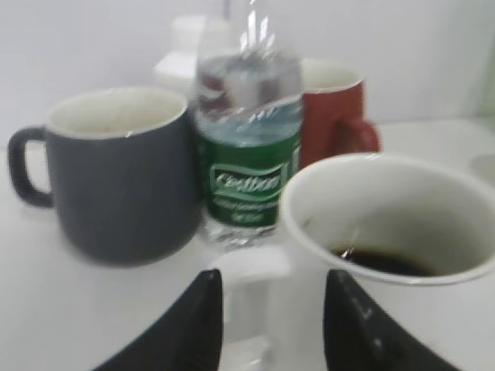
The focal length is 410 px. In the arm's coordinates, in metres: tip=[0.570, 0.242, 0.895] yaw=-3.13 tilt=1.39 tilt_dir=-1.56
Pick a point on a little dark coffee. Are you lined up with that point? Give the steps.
Little dark coffee: at (381, 260)
Spot straight below the gripper: below the picture
Gap right in the picture ≈ 0.055 m
Gap up in the picture ≈ 0.072 m
Picture right, in the arm's axes = (cos(yaw), sin(yaw)) = (cos(-3.13), sin(-3.13)) = (-1.000, -0.012)
Picture up, in the arm's axes = (-sin(yaw), cos(yaw)) = (0.012, -1.000)
Move = gap right * picture right + gap up * picture up = 0.055 * (-1.000, -0.012) + 0.072 * (0.012, -1.000) = (-0.054, -0.073) m
New position = tip + move = (0.570, 0.242) + (-0.054, -0.073) = (0.516, 0.169) m
Distance to move = sqrt((-0.054)^2 + (-0.073)^2) = 0.091 m
Lined up (within 0.02 m)? 0.091 >= 0.02, so no
